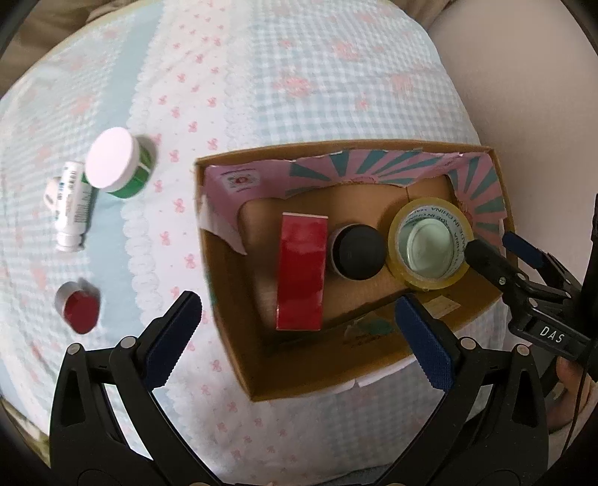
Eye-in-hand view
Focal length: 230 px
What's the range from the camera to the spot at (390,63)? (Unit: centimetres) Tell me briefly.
About 27.6 centimetres.
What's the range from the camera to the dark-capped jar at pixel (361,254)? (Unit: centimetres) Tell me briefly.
About 18.2 centimetres.
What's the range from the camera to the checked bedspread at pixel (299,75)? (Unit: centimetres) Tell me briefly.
About 24.8 centimetres.
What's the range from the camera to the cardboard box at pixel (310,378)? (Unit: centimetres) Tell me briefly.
About 13.3 centimetres.
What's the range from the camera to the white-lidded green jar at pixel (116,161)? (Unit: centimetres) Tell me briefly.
About 16.7 centimetres.
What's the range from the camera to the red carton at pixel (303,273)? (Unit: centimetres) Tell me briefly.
About 18.4 centimetres.
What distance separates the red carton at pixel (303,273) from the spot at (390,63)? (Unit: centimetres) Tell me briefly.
Roughly 34.9 centimetres in a straight line.
